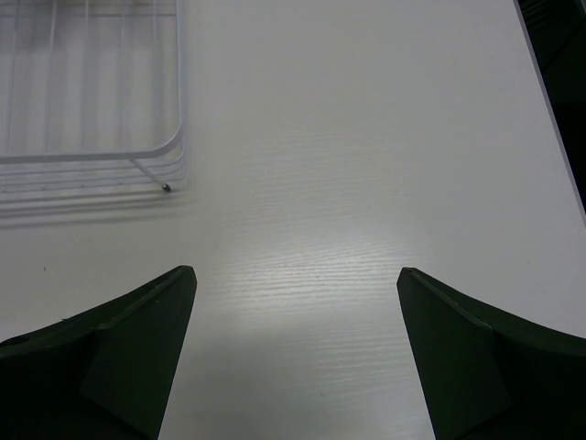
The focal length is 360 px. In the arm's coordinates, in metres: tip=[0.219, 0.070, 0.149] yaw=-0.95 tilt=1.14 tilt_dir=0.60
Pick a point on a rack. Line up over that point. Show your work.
Rack: pixel (92, 78)
Going straight down, the gripper lands at: (283, 304)
Error right in the picture ~ -0.185 m
Error up in the picture ~ 0.209 m
Picture right, in the arm's axes = (cos(yaw), sin(yaw)) = (cos(-0.95), sin(-0.95)) = (0.582, -0.813)
Picture up, in the arm's axes = (-sin(yaw), cos(yaw)) = (0.813, 0.582)
Move = error right * picture right + error up * picture up = -0.185 * (0.582, -0.813) + 0.209 * (0.813, 0.582) = (0.062, 0.272) m
New position = tip + move = (0.219, 0.070) + (0.062, 0.272) = (0.281, 0.342) m
Length of the move = sqrt(0.062**2 + 0.272**2) = 0.279 m
Lined up to begin with (within 0.02 m)? 0.279 >= 0.02, so no
